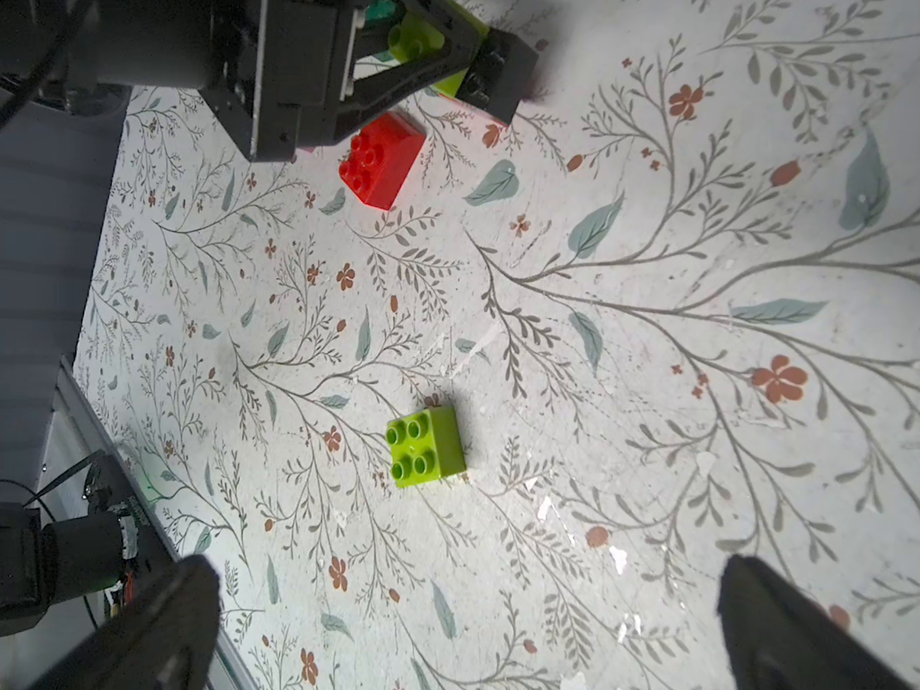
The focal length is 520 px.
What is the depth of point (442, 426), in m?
0.26
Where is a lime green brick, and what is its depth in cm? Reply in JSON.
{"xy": [423, 437], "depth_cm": 25.8}
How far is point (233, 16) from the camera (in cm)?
16.3
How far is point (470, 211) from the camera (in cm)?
27.8
